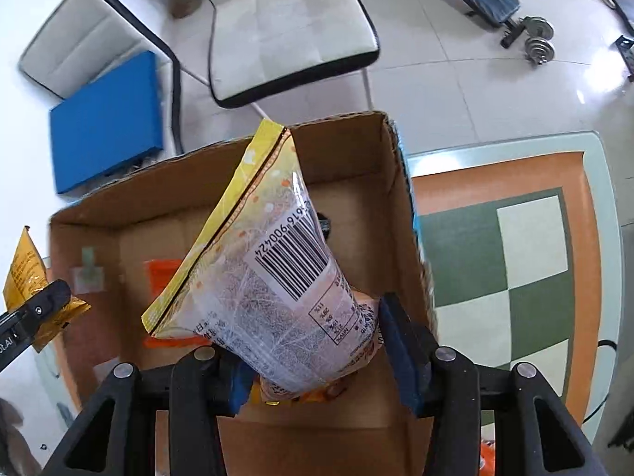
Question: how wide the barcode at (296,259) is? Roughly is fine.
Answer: approx. 20 mm

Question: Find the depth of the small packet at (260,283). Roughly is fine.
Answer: approx. 84 mm

